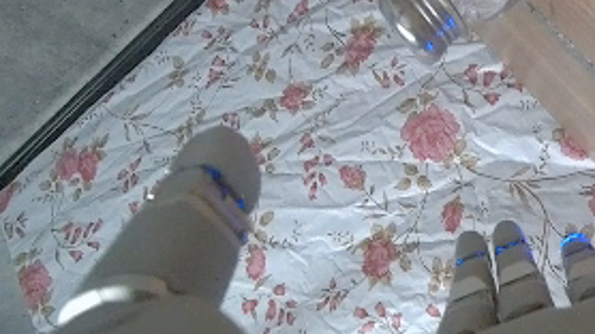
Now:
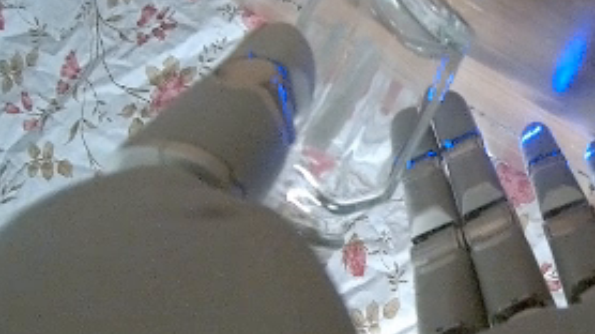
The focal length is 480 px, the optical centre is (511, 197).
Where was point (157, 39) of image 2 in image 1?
[366, 1]
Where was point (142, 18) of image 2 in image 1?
out of view
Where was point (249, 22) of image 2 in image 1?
hidden
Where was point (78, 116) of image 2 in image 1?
[293, 41]
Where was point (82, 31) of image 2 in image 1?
out of view
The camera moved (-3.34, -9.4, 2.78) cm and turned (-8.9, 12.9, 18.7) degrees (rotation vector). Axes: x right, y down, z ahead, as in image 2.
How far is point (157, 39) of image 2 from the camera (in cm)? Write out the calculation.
In image 1: (366, 1)
Lens distortion: small, but non-square pixels can throw off triangulation
Depth ~ 60.7 cm
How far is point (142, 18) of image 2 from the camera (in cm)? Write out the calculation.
In image 1: out of view, so can't triangulate
Depth ~ 60.9 cm
